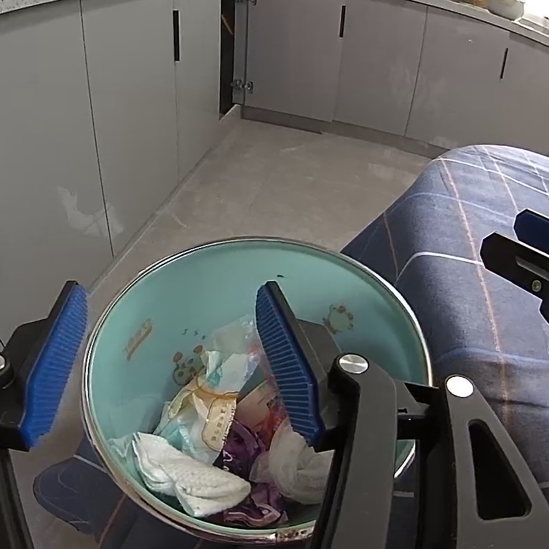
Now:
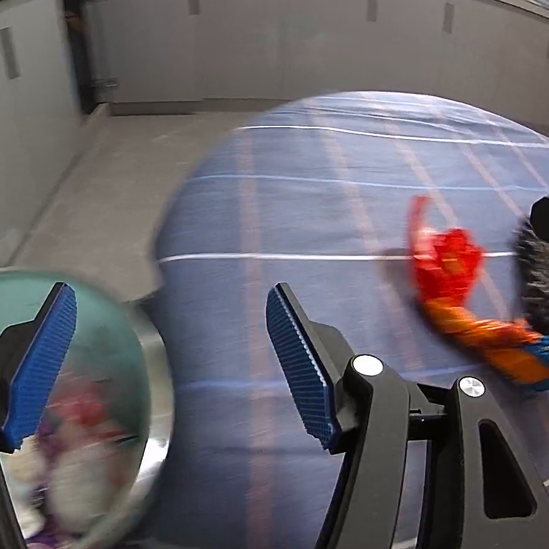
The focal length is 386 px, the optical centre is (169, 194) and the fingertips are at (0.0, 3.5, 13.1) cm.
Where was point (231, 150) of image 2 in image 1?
[439, 175]
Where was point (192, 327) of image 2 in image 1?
[453, 308]
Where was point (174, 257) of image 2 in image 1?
[424, 253]
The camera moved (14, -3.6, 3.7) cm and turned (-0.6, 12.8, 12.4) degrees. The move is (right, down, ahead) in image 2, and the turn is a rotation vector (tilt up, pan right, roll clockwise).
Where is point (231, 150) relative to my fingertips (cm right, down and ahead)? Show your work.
In image 1: (439, 175)
Lens distortion: too large to triangulate
Depth by eye ≈ 35.7 cm
Right of the camera = (x - centre x) * depth / focal length = (231 - 169) * 35.7 / 386 = 5.7 cm
Down from the camera = (y - centre y) * depth / focal length = (150 - 194) * 35.7 / 386 = -4.1 cm
Offset = (right, down, depth) - fingertips = (5.7, -4.1, 35.7) - (0.0, 3.5, 13.1) = (5.7, -7.6, 22.6) cm
Would the fingertips close on that exact spot? no
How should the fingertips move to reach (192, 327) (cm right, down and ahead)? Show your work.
In image 1: (453, 308)
Lens distortion: too large to triangulate
Depth by eye ≈ 20.1 cm
Right of the camera ≈ 1.3 cm
Down from the camera ≈ 7.2 cm
Offset = (right, down, depth) - fingertips = (1.3, 7.2, 20.1) - (0.0, 3.5, 13.1) = (1.3, 3.7, 7.0) cm
Would the fingertips close on that exact spot? no
